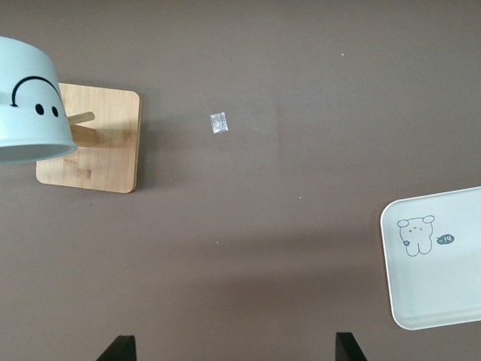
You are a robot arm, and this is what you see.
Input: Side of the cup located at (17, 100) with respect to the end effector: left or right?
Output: Left
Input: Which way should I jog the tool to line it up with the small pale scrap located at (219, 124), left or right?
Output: Left
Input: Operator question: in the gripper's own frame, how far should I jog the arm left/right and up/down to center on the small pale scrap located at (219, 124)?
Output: Left: 5 cm, then up: 17 cm
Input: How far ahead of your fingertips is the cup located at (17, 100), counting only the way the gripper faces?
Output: About 11 cm
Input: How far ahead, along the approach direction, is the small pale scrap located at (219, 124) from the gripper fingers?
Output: About 38 cm
